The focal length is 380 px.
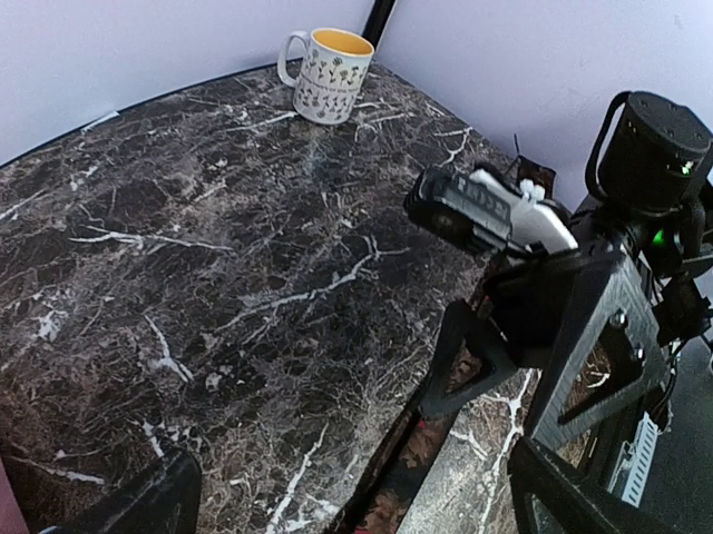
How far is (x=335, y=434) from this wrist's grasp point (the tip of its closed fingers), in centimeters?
21.4

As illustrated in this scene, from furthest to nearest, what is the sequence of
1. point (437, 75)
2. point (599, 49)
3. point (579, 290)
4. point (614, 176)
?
1. point (437, 75)
2. point (599, 49)
3. point (614, 176)
4. point (579, 290)

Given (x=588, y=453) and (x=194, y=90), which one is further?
(x=194, y=90)

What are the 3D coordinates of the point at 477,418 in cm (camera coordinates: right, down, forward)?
(12.4, 14.3, 33.1)

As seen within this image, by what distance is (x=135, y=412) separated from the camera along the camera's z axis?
0.823 feet

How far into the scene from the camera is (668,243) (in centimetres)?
20.2

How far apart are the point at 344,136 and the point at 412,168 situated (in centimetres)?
10.5

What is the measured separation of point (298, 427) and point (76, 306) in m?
0.221

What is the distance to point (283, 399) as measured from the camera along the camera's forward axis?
29.5cm

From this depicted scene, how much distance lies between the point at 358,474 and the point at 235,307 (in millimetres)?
177

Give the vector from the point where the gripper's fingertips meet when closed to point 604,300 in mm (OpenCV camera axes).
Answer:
(102, -41, 39)

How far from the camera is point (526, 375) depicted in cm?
37.4

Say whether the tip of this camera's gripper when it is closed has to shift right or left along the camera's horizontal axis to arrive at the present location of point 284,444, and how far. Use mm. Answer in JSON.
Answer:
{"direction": "left", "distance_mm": 51}

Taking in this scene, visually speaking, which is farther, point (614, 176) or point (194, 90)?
point (194, 90)

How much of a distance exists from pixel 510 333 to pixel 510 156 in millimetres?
581

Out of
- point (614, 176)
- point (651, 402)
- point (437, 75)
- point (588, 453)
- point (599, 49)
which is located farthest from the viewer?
point (437, 75)

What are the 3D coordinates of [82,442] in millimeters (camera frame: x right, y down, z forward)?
(-201, 133, 222)

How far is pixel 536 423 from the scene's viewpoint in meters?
0.128

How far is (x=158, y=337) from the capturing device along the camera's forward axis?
0.291 metres

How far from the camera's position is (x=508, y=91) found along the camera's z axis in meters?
0.637

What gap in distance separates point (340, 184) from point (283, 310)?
18.8 cm

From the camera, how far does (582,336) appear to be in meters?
0.130

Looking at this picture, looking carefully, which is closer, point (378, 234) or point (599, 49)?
point (378, 234)

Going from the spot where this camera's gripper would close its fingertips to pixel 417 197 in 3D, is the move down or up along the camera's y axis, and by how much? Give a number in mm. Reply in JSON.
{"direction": "up", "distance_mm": 90}

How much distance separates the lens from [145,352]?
0.918 feet

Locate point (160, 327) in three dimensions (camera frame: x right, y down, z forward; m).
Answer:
(-0.158, 0.050, 0.296)

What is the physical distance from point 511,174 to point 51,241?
664mm
